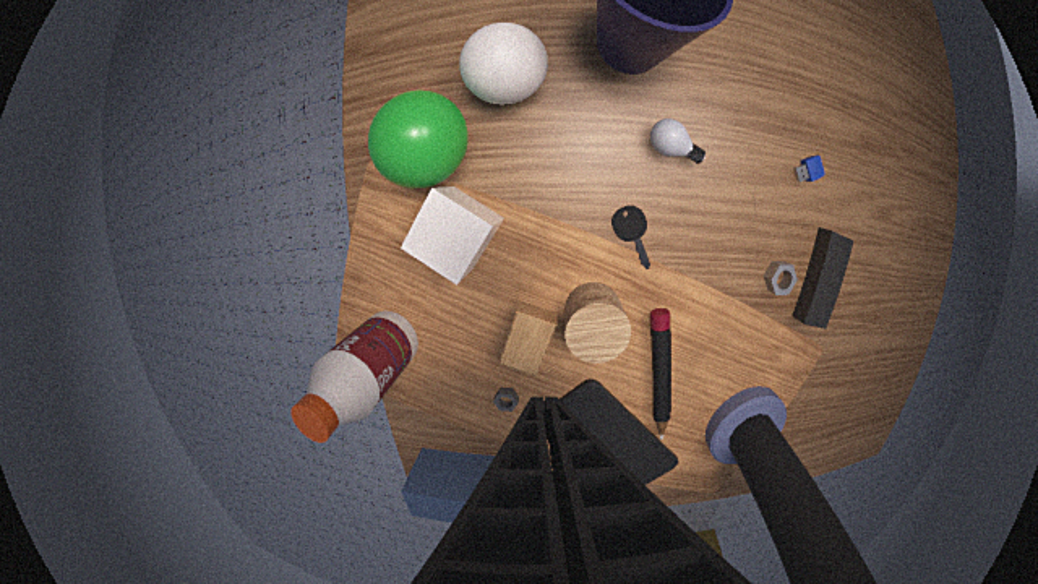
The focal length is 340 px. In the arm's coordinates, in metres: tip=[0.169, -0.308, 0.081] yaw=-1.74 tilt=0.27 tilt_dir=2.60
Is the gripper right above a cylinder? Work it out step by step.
Cylinder: at (596, 323)
Going straight down, the gripper lands at: (550, 325)
Gap right in the picture ≈ 0.029 m
Gap up in the picture ≈ 0.012 m
Picture right, in the arm's axes = (cos(yaw), sin(yaw)) = (cos(-1.74), sin(-1.74)) = (-0.168, -0.986)
Picture up, in the arm's axes = (-sin(yaw), cos(yaw)) = (0.986, -0.168)
Move = gap right × picture right + gap up × picture up = 0.029 × (-0.168, -0.986) + 0.012 × (0.986, -0.168) = (0.007, -0.031) m
New position = tip + move = (0.169, -0.308) + (0.007, -0.031) = (0.176, -0.339) m
Length of the move = √(0.007² + (-0.031)²) = 0.032 m
Lined up (within 0.02 m)? 0.032 ≥ 0.02, so no
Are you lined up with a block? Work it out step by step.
Block: at (529, 338)
Going straight down, the gripper lands at: (550, 325)
Gap right in the picture ≈ -0.014 m
Gap up in the picture ≈ -0.012 m
Picture right, in the arm's axes = (cos(yaw), sin(yaw)) = (cos(-1.74), sin(-1.74)) = (-0.168, -0.986)
Picture up, in the arm's axes = (-sin(yaw), cos(yaw)) = (0.986, -0.168)
Move = gap right × picture right + gap up × picture up = -0.014 × (-0.168, -0.986) + (-0.012) × (0.986, -0.168) = (-0.009, 0.016) m
New position = tip + move = (0.169, -0.308) + (-0.009, 0.016) = (0.160, -0.292) m
Length of the move = √((-0.009)² + 0.016²) = 0.018 m
Lined up (within 0.02 m)? 0.018 < 0.02, so yes
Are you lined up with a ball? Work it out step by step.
Ball: at (417, 138)
Going straight down, the gripper lands at: (550, 325)
Gap right in the picture ≈ -0.077 m
Gap up in the picture ≈ 0.125 m
Picture right, in the arm's axes = (cos(yaw), sin(yaw)) = (cos(-1.74), sin(-1.74)) = (-0.168, -0.986)
Picture up, in the arm's axes = (-sin(yaw), cos(yaw)) = (0.986, -0.168)
Move = gap right × picture right + gap up × picture up = -0.077 × (-0.168, -0.986) + 0.125 × (0.986, -0.168) = (0.136, 0.055) m
New position = tip + move = (0.169, -0.308) + (0.136, 0.055) = (0.305, -0.253) m
Length of the move = √(0.136² + 0.055²) = 0.147 m
Lined up (within 0.02 m)? 0.147 ≥ 0.02, so no
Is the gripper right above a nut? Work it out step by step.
Nut: at (503, 403)
Going straight down, the gripper lands at: (550, 325)
Gap right in the picture ≈ -0.037 m
Gap up in the picture ≈ -0.090 m
Picture right, in the arm's axes = (cos(yaw), sin(yaw)) = (cos(-1.74), sin(-1.74)) = (-0.168, -0.986)
Picture up, in the arm's axes = (-sin(yaw), cos(yaw)) = (0.986, -0.168)
Move = gap right × picture right + gap up × picture up = -0.037 × (-0.168, -0.986) + (-0.090) × (0.986, -0.168) = (-0.083, 0.052) m
New position = tip + move = (0.169, -0.308) + (-0.083, 0.052) = (0.086, -0.256) m
Length of the move = √((-0.083)² + 0.052²) = 0.098 m
Lined up (within 0.02 m)? 0.098 ≥ 0.02, so no
